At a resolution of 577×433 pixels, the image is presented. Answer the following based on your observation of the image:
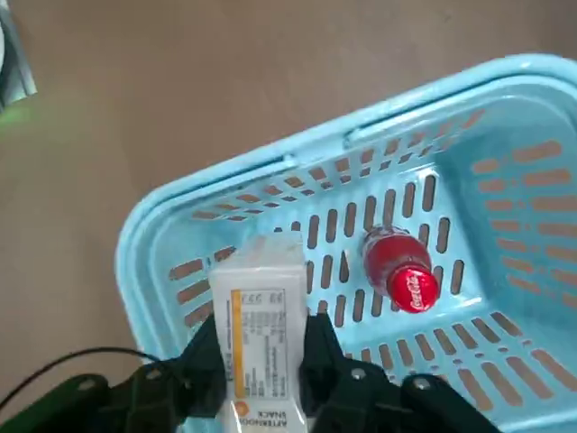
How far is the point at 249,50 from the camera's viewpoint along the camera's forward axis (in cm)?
39.7

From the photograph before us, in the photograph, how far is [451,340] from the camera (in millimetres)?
329

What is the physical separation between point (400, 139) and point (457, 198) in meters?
0.17

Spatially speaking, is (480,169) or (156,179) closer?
(480,169)

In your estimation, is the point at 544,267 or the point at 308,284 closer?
the point at 544,267

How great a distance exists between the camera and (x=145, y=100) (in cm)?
42.1

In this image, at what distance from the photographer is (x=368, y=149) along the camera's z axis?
232mm

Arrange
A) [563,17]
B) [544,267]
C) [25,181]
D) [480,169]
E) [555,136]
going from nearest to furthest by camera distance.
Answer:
[555,136] < [544,267] < [480,169] < [563,17] < [25,181]

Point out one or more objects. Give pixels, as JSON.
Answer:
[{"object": "cookies", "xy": [261, 328]}]

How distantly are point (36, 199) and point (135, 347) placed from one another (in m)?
0.23

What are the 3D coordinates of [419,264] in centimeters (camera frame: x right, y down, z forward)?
(7.7, 2.7, 20.9)

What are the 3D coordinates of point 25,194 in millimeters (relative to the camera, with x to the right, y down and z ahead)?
(-350, -34, 456)

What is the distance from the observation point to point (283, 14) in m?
0.39

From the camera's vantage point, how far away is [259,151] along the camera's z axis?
0.713 ft

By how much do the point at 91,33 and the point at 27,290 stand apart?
345 mm

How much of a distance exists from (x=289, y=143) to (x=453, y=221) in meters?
0.24

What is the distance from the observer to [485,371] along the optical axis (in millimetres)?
272

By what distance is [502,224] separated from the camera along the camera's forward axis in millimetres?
320
